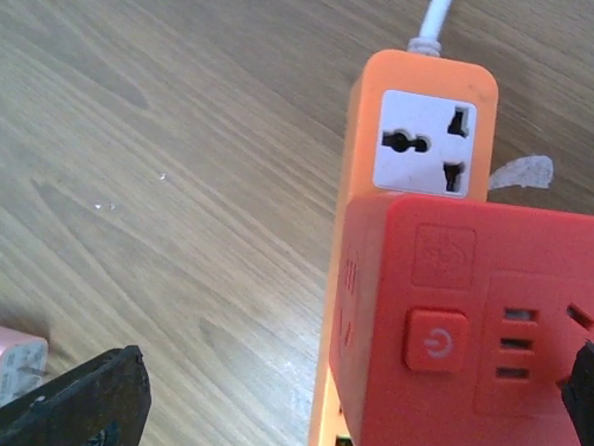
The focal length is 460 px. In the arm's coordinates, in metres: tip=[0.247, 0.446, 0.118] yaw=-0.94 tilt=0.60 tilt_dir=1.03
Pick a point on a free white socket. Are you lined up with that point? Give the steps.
Free white socket: pixel (425, 136)
Where the gripper would land if lowered straight down: (362, 371)
Offset right in the image ≈ 0.008 m
Offset up in the image ≈ 0.065 m
Image right, in the arm's axes = (cos(yaw), sin(yaw)) = (cos(-0.94), sin(-0.94)) = (0.590, -0.808)
Image up, in the arm's axes = (-sin(yaw), cos(yaw)) = (0.808, 0.590)
Move = offset right * image right + offset up * image up = 0.008 * (0.590, -0.808) + 0.065 * (0.808, 0.590) = (0.057, 0.032) m
New position = tip + move = (0.247, 0.446) + (0.057, 0.032) = (0.304, 0.478) m
Distance to move = sqrt(0.057^2 + 0.032^2) = 0.065 m
Lined up (within 0.02 m)? 0.065 >= 0.02, so no
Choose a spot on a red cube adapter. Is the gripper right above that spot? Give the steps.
Red cube adapter: pixel (470, 302)
Where the gripper would land if lowered straight down: (362, 371)
Offset right in the image ≈ 0.023 m
Offset up in the image ≈ 0.014 m
Image right, in the arm's axes = (cos(yaw), sin(yaw)) = (cos(-0.94), sin(-0.94)) = (0.590, -0.808)
Image up, in the arm's axes = (-sin(yaw), cos(yaw)) = (0.808, 0.590)
Move = offset right * image right + offset up * image up = 0.023 * (0.590, -0.808) + 0.014 * (0.808, 0.590) = (0.025, -0.010) m
New position = tip + move = (0.247, 0.446) + (0.025, -0.010) = (0.272, 0.436) m
Distance to move = sqrt(0.025^2 + (-0.010)^2) = 0.027 m
Lined up (within 0.02 m)? 0.027 >= 0.02, so no
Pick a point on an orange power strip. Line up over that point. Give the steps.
Orange power strip: pixel (401, 71)
Where the gripper would land if lowered straight down: (362, 371)
Offset right in the image ≈ 0.001 m
Offset up in the image ≈ 0.087 m
Image right, in the arm's axes = (cos(yaw), sin(yaw)) = (cos(-0.94), sin(-0.94)) = (0.590, -0.808)
Image up, in the arm's axes = (-sin(yaw), cos(yaw)) = (0.808, 0.590)
Move = offset right * image right + offset up * image up = 0.001 * (0.590, -0.808) + 0.087 * (0.808, 0.590) = (0.071, 0.051) m
New position = tip + move = (0.247, 0.446) + (0.071, 0.051) = (0.318, 0.497) m
Distance to move = sqrt(0.071^2 + 0.051^2) = 0.087 m
Lined up already (within 0.02 m)? 0.087 >= 0.02, so no
